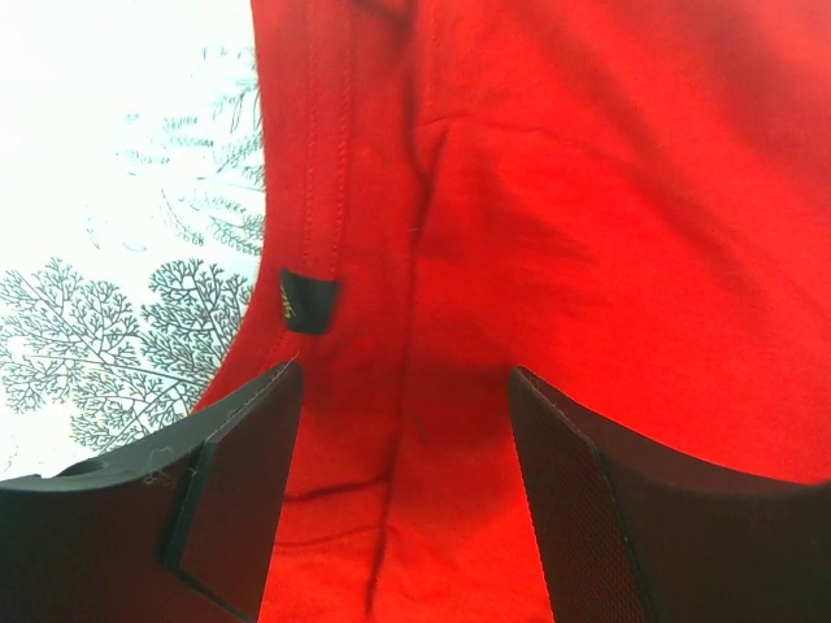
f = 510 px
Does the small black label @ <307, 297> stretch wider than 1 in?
nope
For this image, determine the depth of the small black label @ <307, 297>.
Looking through the camera, the small black label @ <307, 297> is about 5.6 in away.
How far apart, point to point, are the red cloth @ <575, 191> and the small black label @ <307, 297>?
Measured point to point, the red cloth @ <575, 191> and the small black label @ <307, 297> are 3.0 in apart.
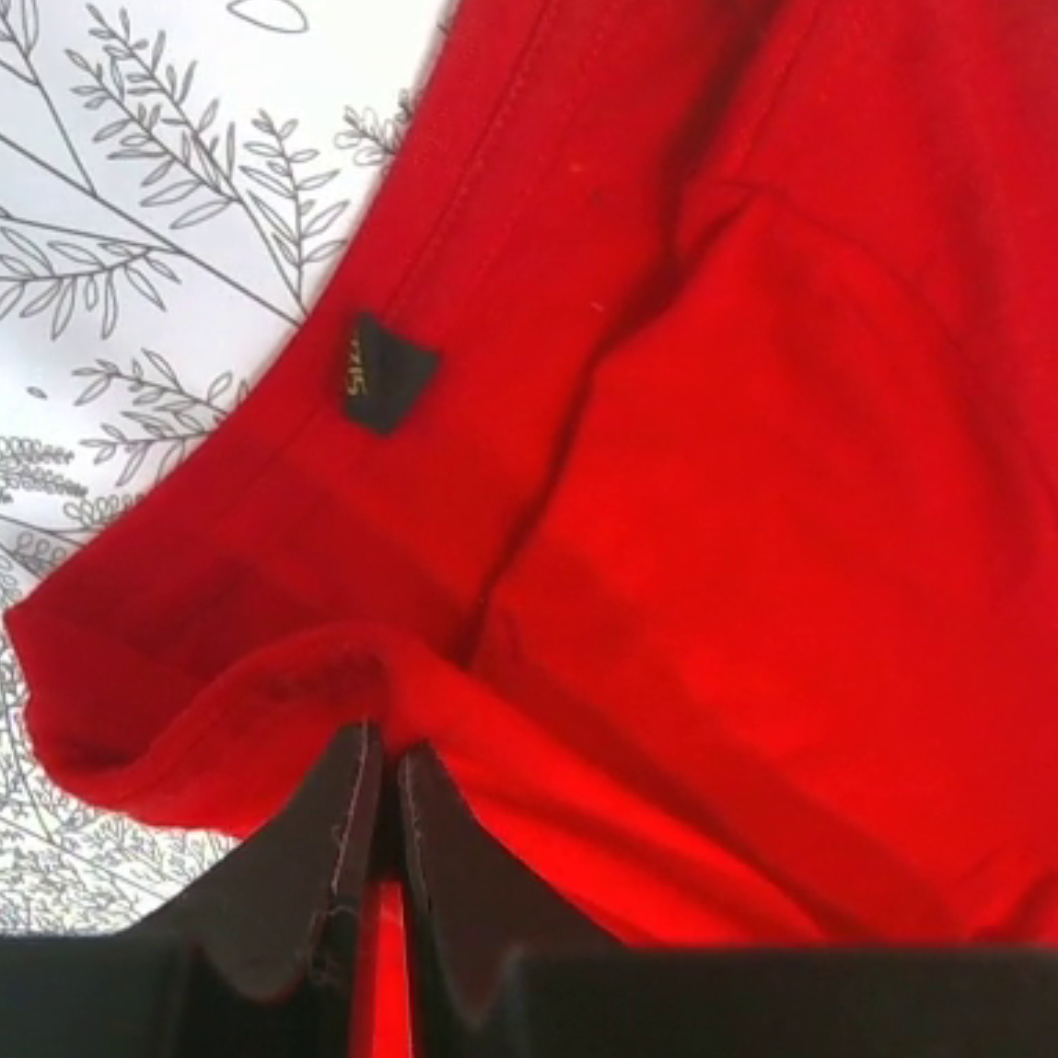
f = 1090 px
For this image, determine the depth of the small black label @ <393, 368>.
Looking through the camera, the small black label @ <393, 368> is about 7.1 in away.
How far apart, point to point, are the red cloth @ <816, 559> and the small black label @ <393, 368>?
Measured point to point, the red cloth @ <816, 559> and the small black label @ <393, 368> are 3.5 in apart.
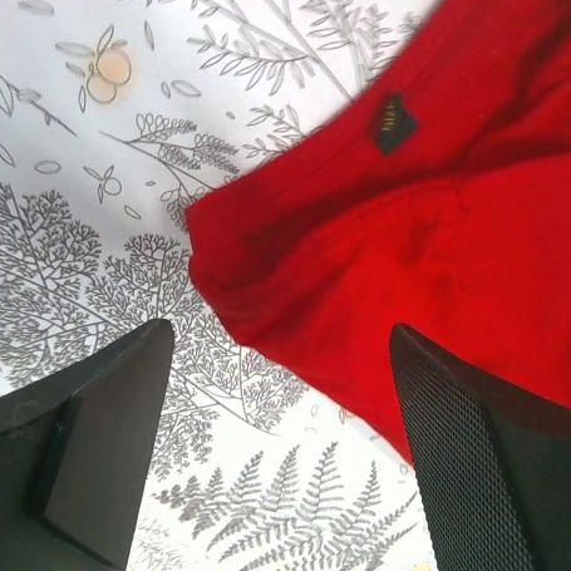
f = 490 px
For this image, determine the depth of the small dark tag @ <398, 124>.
Looking through the camera, the small dark tag @ <398, 124> is about 6.7 in away.
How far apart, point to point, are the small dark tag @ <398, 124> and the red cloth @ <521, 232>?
Measured point to point, the small dark tag @ <398, 124> and the red cloth @ <521, 232> are 2.9 in apart.
